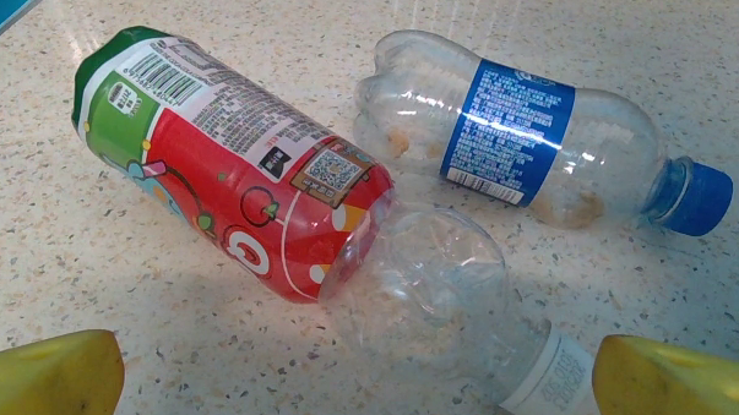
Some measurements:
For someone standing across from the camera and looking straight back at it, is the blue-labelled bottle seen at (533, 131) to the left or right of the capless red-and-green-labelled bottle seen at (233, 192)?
Left.
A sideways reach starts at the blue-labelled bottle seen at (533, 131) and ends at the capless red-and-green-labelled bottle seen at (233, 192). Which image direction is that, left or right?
Left.
